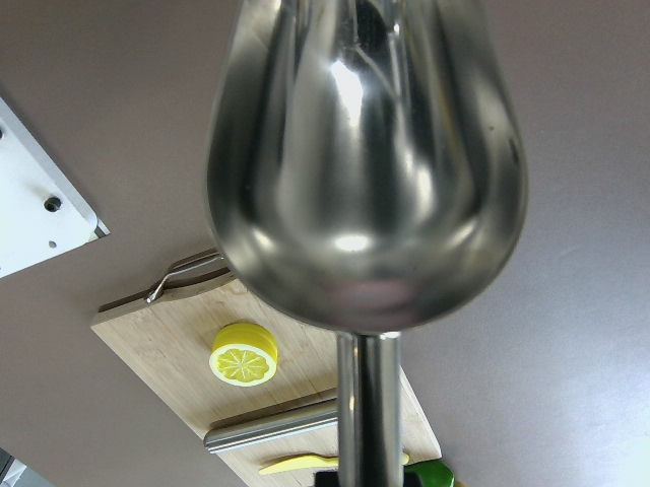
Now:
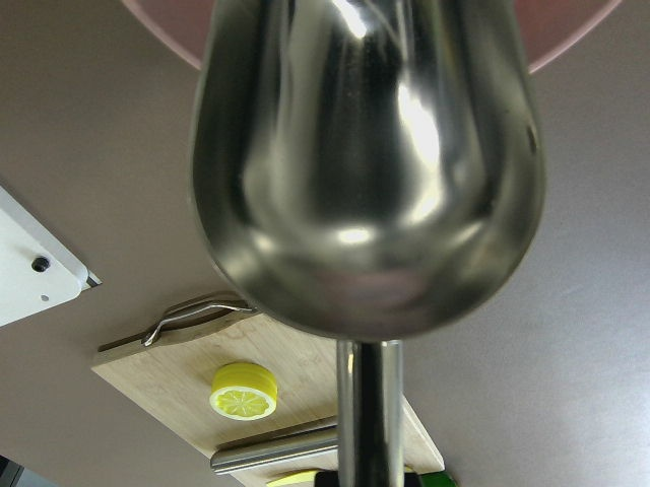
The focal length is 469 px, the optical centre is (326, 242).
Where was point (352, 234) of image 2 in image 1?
moved
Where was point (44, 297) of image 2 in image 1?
[52, 243]
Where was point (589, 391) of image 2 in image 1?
[585, 368]
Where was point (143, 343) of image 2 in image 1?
[146, 299]
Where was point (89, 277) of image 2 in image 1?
[98, 226]
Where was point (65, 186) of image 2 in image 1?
[84, 123]
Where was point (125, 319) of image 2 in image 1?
[129, 274]
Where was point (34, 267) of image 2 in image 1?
[46, 206]
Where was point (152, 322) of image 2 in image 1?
[157, 278]
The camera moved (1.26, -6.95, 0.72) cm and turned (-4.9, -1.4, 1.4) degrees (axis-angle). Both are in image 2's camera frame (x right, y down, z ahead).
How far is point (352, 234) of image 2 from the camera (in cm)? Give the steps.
Match in image 1: it moved, so can't triangulate
Estimated depth ≈ 9.9 cm
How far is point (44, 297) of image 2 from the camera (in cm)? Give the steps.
Match in image 1: (52, 243)
Lens distortion: small
With the camera's turn undone = (52, 243) rotated by (4.9, 1.4, -1.4) degrees = (66, 210)
Disparity in y = 210 - 297 = -87 px
Pixels from centre = 210 - 242 = -32 px
Depth = (focal length * move down - pixels from centre * move ahead) / disparity = (469 * (-6.95) - (-32) * 0.72) / (-87) = (-3259.55 - (-23.04)) / (-87) = -3236.51 / (-87) = 37.2 cm
